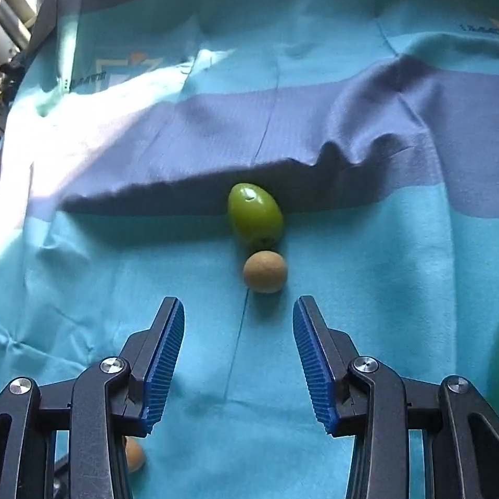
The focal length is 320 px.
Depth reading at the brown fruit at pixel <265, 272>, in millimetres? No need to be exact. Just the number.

183

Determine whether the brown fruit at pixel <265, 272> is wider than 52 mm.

No.

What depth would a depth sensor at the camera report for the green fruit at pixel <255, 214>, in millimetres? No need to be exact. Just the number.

196

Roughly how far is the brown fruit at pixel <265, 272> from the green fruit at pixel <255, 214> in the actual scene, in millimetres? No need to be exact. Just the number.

36

